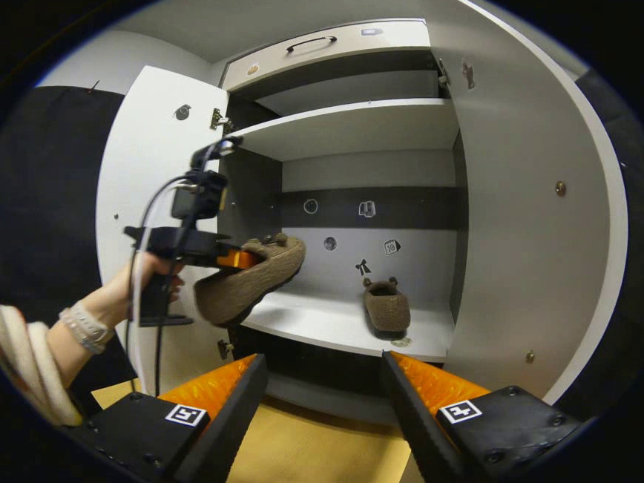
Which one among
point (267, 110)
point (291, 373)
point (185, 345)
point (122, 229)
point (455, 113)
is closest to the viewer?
point (122, 229)

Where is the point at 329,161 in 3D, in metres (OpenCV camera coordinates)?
(0.021, -0.266, 0.657)

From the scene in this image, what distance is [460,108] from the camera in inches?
9.52

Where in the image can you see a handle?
(312, 44)

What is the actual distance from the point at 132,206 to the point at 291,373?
563 millimetres

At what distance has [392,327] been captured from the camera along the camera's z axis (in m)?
0.364

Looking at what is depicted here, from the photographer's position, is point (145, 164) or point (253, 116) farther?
point (253, 116)

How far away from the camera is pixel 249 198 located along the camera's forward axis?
0.592 meters

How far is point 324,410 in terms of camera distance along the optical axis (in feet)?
1.237

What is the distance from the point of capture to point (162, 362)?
12.67 inches

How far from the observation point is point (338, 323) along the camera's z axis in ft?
1.501

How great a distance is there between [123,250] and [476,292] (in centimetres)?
51.2

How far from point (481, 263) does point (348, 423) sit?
0.544 metres

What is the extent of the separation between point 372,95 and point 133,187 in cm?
64.4

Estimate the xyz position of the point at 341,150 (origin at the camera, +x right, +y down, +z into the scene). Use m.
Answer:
(0.054, -0.286, 0.609)

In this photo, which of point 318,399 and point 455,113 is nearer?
point 455,113

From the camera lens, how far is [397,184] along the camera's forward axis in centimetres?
58.3

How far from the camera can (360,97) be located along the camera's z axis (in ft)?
1.860
